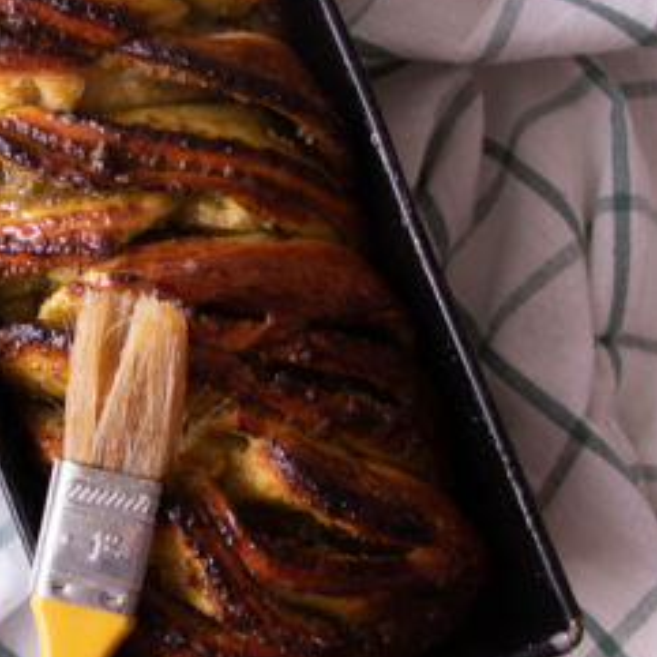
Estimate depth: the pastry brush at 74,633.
Its depth is about 24.9 inches.
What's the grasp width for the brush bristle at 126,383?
About 1.2 inches across.
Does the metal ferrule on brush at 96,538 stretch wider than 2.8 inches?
no
